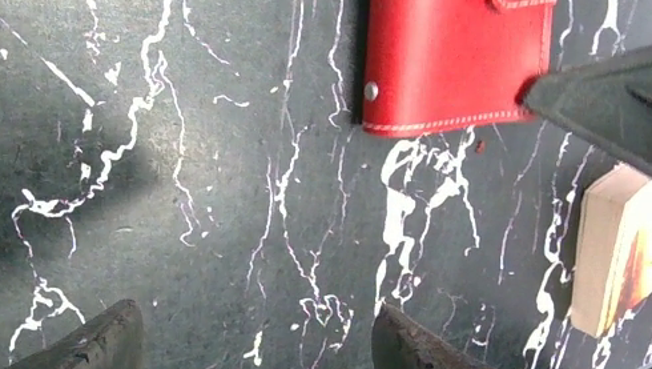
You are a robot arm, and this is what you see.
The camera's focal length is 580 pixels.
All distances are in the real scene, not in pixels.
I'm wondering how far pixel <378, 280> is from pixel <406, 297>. 25 millimetres
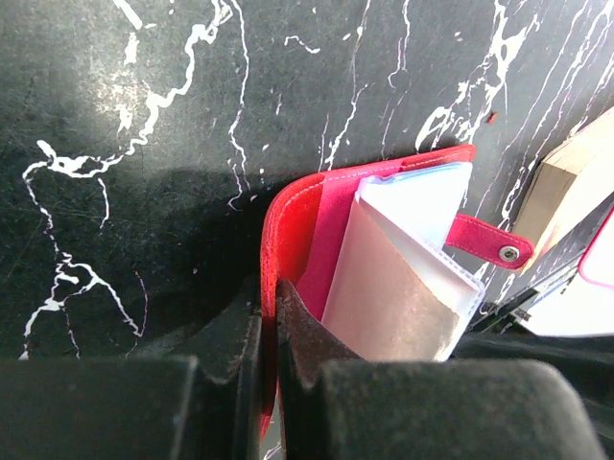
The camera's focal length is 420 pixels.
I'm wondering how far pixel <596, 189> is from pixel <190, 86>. 382 millimetres
